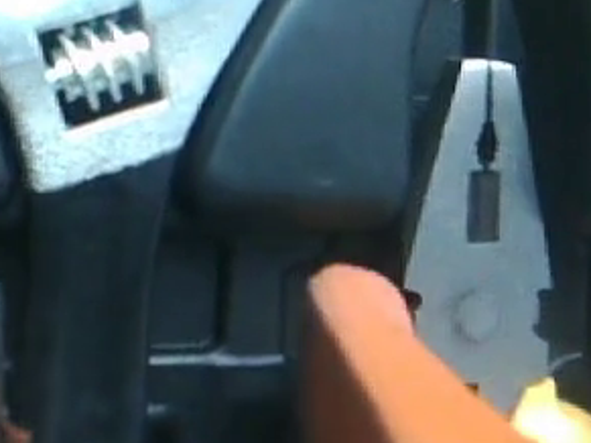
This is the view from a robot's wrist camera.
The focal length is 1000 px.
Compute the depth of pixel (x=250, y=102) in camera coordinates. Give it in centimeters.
14.5 cm
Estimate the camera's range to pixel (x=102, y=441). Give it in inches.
5.9 in
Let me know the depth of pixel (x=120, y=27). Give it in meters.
0.138 m
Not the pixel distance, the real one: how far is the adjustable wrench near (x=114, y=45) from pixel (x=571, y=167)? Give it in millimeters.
77 mm
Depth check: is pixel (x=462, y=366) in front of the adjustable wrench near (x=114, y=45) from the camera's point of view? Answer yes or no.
no
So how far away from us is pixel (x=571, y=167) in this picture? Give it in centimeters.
16.8 cm
